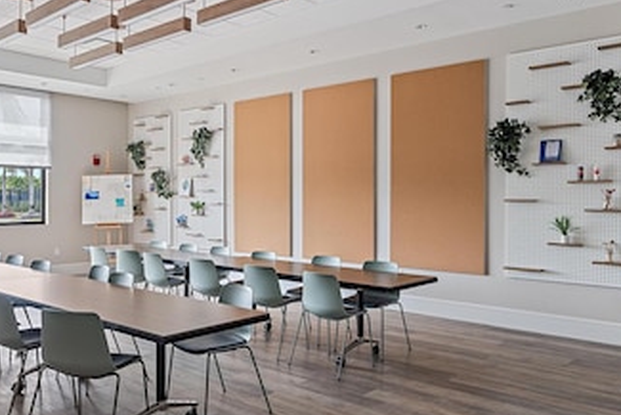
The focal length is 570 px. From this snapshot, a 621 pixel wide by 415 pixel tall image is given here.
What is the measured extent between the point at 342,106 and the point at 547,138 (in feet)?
8.57

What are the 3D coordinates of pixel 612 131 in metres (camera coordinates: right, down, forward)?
(2.89, -0.74, 5.63)

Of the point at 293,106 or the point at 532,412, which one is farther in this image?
the point at 293,106

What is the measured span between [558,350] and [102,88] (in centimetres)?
781

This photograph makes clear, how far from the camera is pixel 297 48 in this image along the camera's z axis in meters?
7.03

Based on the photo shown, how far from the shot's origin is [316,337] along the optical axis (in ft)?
19.3

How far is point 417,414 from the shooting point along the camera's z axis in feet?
12.5

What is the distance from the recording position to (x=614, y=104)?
5487 mm

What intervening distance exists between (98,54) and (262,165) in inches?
118

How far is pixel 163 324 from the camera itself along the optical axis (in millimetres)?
3257

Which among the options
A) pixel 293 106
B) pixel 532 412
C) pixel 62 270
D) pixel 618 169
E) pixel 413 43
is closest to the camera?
pixel 532 412

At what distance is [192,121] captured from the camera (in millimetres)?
9429

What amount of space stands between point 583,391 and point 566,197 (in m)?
2.23

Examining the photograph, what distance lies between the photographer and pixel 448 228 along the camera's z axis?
6672 millimetres

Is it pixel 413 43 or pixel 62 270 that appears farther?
pixel 62 270

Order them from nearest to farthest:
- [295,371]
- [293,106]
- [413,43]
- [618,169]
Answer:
[295,371] → [618,169] → [413,43] → [293,106]

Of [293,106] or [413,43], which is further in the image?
[293,106]

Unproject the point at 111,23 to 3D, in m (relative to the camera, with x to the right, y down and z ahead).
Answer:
(-1.96, -1.81, 5.47)

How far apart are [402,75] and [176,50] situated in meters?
3.24

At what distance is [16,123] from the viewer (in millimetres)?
9156

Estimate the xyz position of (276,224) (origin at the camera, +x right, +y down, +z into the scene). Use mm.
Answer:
(-520, 246, 8300)

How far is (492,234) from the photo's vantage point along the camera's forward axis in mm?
6418

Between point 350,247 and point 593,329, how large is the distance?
9.59 ft
